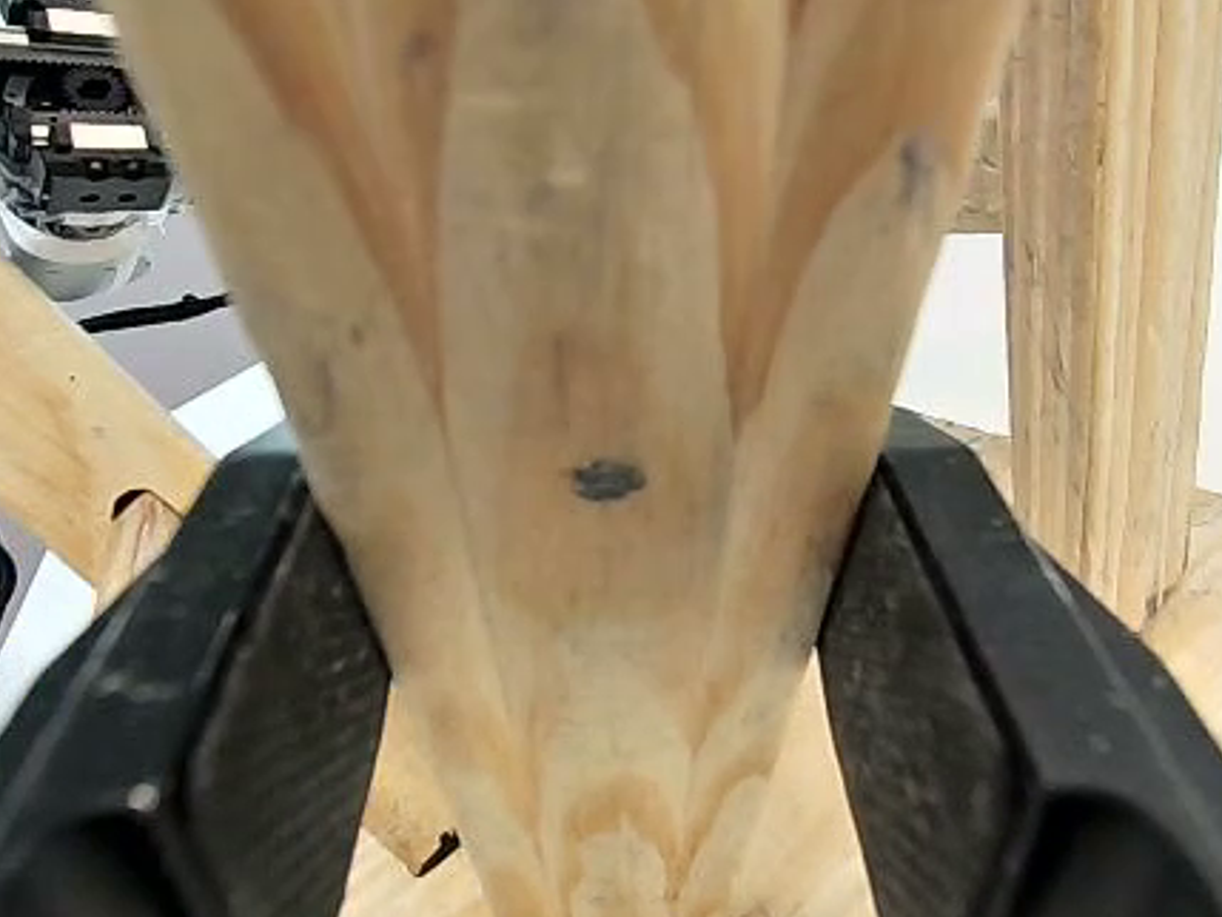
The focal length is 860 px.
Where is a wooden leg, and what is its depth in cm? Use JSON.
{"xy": [1118, 84], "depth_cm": 13.1}
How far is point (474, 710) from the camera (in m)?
0.09
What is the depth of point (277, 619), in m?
0.06
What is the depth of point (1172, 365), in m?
0.16
